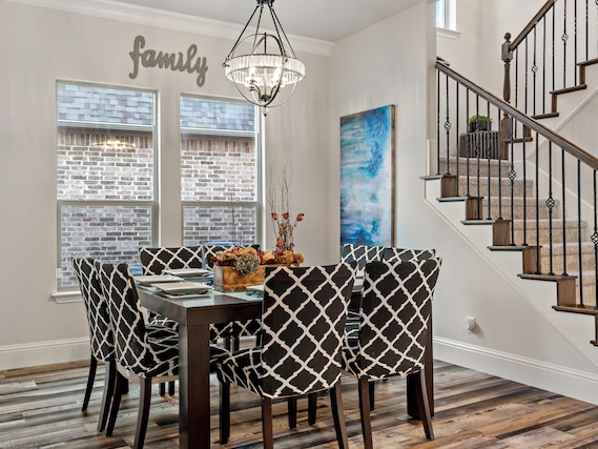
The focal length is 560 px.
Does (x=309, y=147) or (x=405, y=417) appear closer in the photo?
(x=405, y=417)

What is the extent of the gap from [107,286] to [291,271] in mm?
1057

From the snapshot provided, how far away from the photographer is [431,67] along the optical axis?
4.82 m

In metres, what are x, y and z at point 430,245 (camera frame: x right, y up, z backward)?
(1.12, -0.18, -4.78)

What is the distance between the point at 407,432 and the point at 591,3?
4532 millimetres

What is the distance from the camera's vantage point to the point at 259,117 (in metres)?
5.68

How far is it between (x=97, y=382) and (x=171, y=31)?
3129 millimetres

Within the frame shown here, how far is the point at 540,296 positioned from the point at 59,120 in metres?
4.01

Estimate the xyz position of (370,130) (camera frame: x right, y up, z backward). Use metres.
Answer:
(0.69, 0.90, -5.40)

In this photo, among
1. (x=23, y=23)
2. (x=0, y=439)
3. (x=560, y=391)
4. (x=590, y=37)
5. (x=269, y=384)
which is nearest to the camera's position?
(x=269, y=384)

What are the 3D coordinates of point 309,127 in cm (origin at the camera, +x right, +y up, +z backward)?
(11, 102, -594)

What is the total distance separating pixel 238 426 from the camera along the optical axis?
323 cm

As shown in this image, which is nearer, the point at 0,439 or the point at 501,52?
the point at 0,439

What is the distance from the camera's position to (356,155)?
18.3 ft

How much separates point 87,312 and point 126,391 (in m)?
0.77

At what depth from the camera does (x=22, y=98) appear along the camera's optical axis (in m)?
4.49

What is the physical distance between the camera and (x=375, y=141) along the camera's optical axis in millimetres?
5332

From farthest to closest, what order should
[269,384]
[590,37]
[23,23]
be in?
[590,37]
[23,23]
[269,384]

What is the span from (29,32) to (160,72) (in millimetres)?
1093

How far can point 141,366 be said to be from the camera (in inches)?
110

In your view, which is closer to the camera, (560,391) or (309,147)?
(560,391)

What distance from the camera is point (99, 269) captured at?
9.62 feet

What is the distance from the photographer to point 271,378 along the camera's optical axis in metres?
2.53
